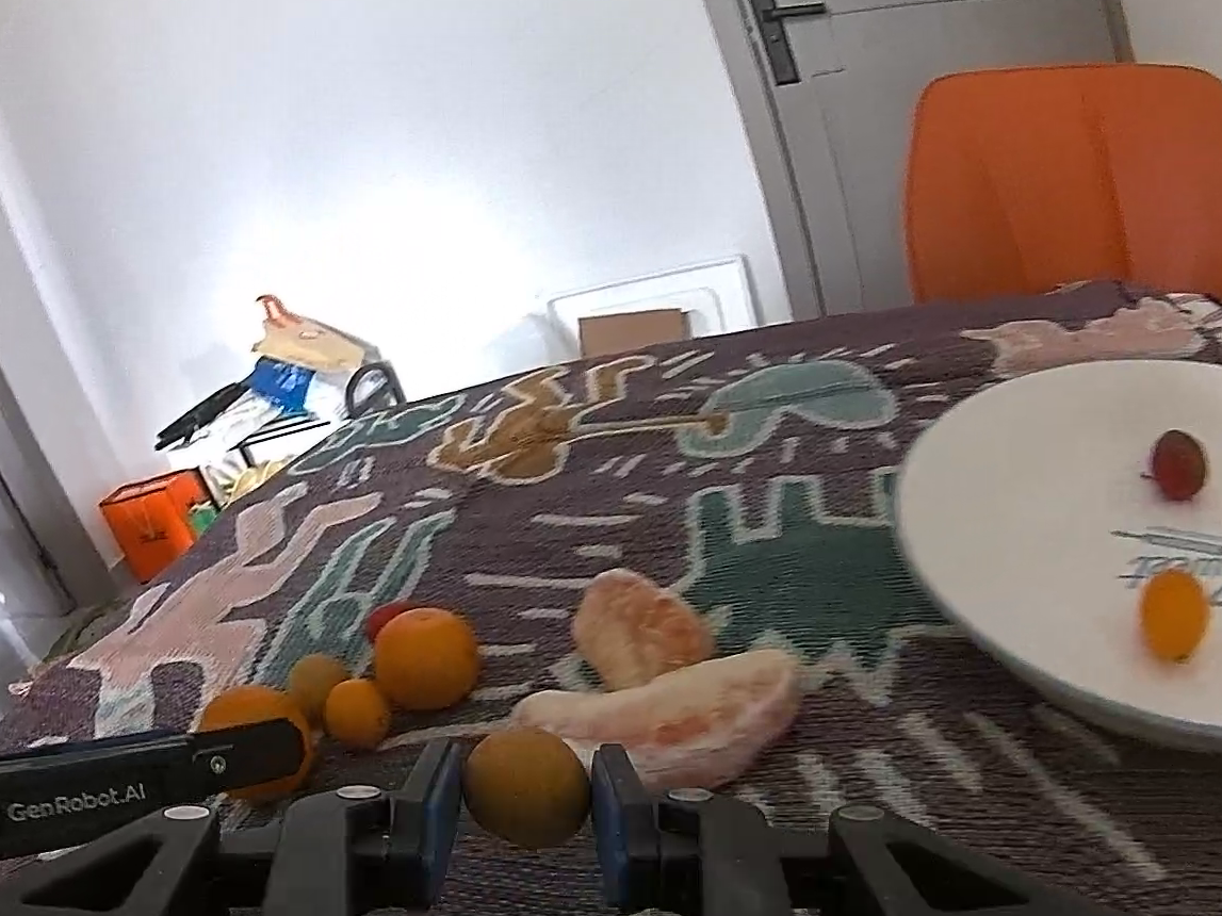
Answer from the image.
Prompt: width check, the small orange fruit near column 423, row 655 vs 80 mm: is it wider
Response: Nope

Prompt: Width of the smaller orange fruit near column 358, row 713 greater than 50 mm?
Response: Nope

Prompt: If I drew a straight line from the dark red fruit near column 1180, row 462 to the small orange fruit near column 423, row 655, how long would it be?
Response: Roughly 280 mm

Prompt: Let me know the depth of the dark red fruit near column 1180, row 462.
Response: Roughly 210 mm

